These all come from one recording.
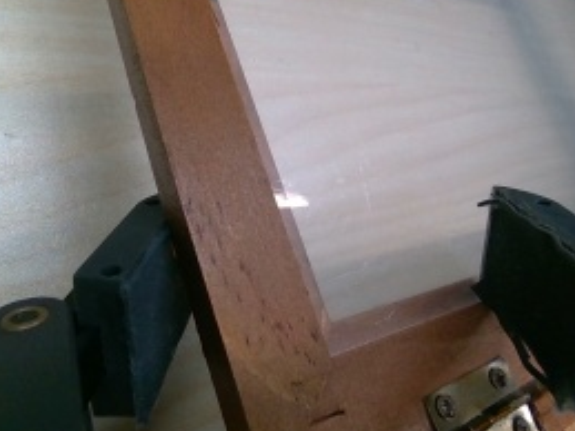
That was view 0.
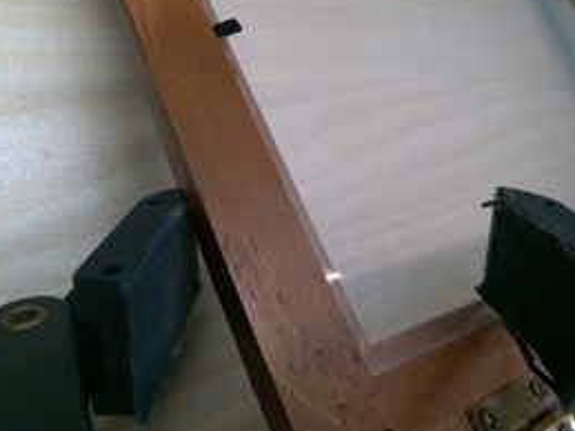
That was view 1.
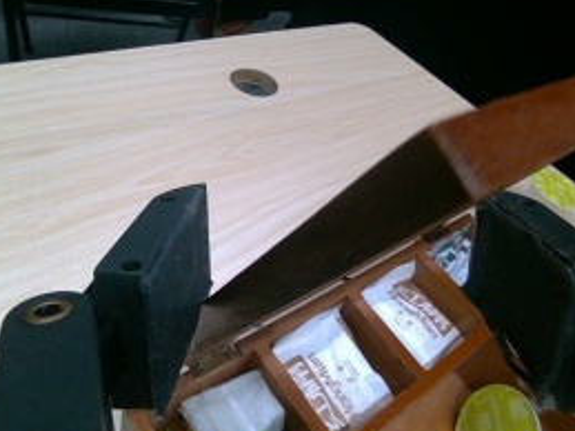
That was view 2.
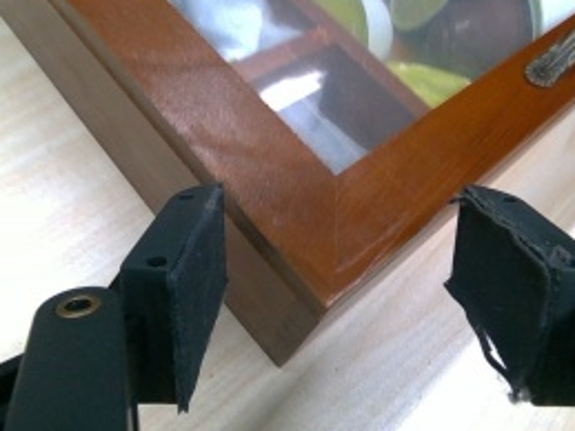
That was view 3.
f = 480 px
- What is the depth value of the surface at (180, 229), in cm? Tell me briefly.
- Approximately 8.0 cm.
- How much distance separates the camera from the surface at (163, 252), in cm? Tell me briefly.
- About 7.5 cm.
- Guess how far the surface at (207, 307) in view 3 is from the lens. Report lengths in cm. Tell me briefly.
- 8.8 cm or so.
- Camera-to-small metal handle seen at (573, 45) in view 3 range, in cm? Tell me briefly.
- 14.5 cm, roughly.
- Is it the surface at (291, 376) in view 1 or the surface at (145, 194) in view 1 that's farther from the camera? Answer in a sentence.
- The surface at (145, 194) in view 1 is the farther one.
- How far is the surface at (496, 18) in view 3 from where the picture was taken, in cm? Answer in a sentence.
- It's 17.5 cm away.
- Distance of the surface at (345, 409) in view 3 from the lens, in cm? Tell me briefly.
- Around 14.5 cm.
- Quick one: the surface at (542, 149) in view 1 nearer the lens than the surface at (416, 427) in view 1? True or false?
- False
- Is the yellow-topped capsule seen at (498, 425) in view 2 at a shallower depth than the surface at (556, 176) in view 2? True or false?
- True
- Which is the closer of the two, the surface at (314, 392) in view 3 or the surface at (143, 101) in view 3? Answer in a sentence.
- The closer one is the surface at (143, 101) in view 3.
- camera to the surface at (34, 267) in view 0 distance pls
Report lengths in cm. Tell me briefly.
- 10.2 cm or so.
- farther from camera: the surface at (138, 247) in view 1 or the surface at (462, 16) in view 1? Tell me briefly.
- Looks like the surface at (462, 16) in view 1.
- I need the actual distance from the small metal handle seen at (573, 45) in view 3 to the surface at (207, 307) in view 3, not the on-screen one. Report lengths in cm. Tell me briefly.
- Best guess: 13.7 cm.
